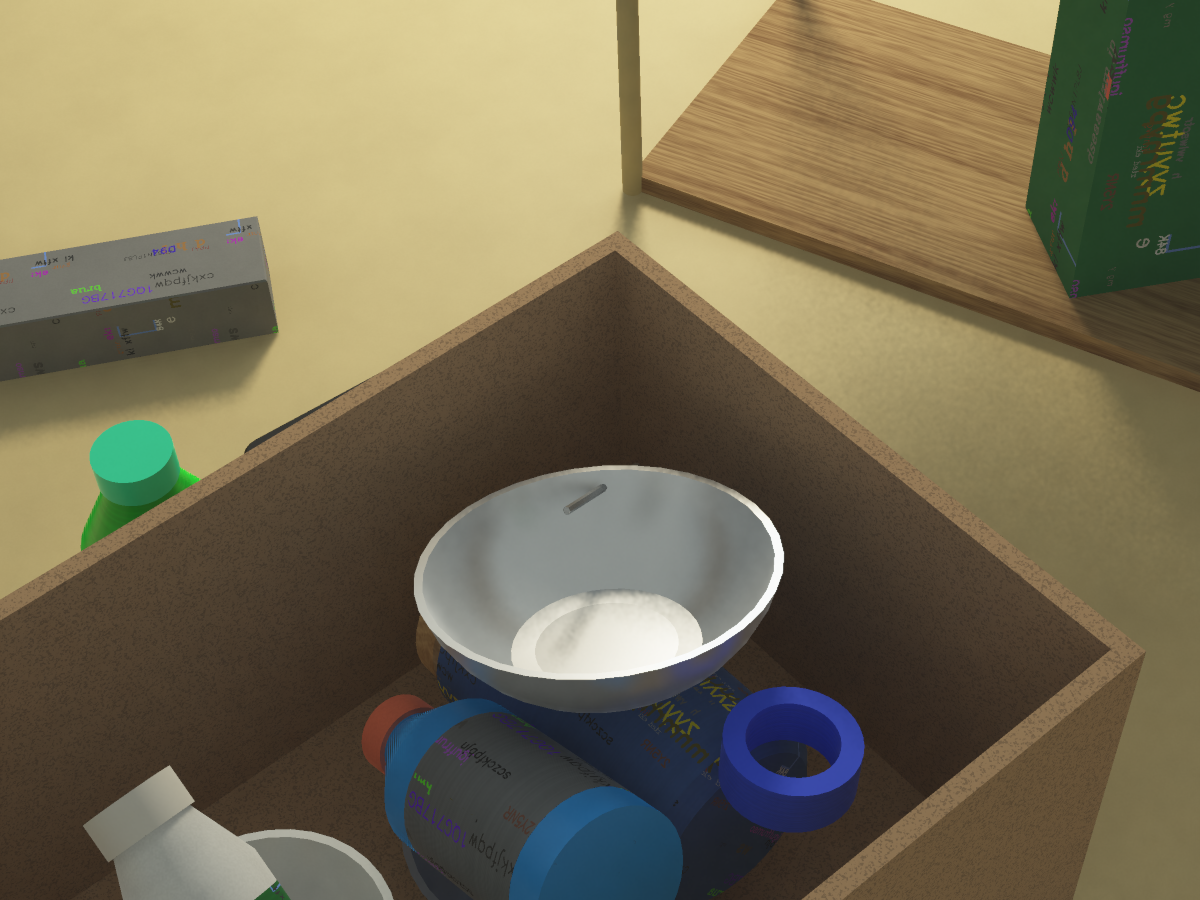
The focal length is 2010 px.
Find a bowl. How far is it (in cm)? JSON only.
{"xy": [600, 586], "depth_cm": 73.8}
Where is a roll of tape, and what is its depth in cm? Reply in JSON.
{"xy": [797, 725], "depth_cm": 68.6}
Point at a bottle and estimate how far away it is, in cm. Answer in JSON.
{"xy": [514, 807], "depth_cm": 64.7}
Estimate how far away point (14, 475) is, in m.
0.93
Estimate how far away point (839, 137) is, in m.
1.04
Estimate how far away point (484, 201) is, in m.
1.04
